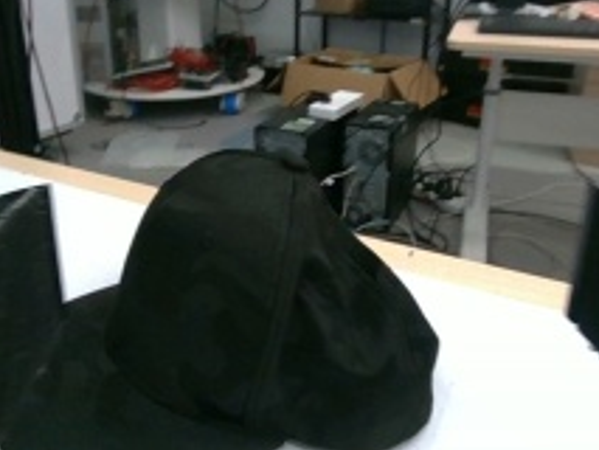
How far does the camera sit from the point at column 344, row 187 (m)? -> 1.89 metres
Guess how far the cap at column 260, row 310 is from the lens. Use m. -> 0.29 metres
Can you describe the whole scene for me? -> A black cap sits on a white table with a light wood-coloured edge, with dark objects at the left and right sides of the view. Behind it, two black computer towers stand on the floor among tangled cables, near an open cardboard box. Another desk is at the right, and a low round platform with red items on it is at the back left.
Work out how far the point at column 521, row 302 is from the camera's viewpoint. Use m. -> 0.44 metres
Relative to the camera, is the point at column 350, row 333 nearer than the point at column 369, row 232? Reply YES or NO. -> YES
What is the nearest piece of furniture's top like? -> White with a light wood-coloured edge
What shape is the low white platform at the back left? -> Rounded, like a flat disc
